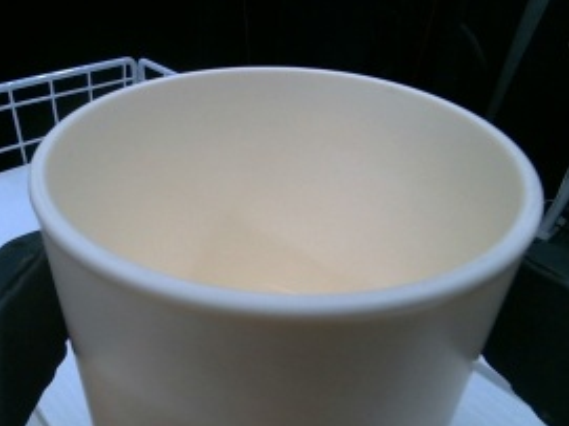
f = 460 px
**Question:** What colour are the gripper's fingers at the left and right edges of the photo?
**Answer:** The gripper's fingers are black.

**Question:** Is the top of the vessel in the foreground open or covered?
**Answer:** Open

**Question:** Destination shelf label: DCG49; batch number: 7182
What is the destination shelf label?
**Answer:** DCG49

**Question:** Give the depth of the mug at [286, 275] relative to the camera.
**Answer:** 14.4 cm

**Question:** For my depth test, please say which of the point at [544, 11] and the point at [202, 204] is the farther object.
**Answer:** The point at [544, 11]

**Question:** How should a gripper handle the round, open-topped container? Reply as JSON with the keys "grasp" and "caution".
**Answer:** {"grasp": "hold it by opposite sides of its outer wall", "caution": "keep it level and avoid squeezing too hard"}

